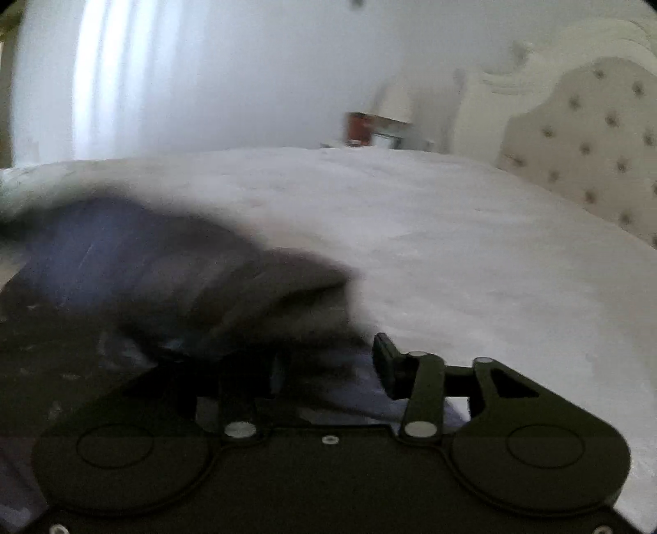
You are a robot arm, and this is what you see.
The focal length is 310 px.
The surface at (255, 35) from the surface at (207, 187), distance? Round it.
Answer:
about 109 cm
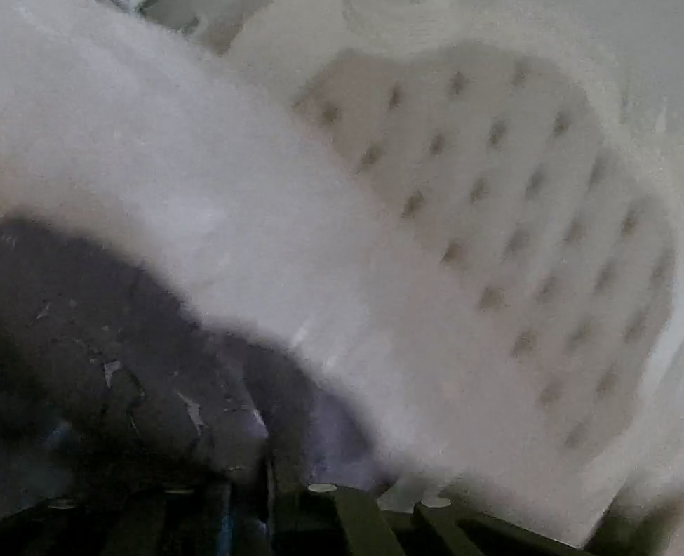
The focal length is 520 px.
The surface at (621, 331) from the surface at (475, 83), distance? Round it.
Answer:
about 68 cm
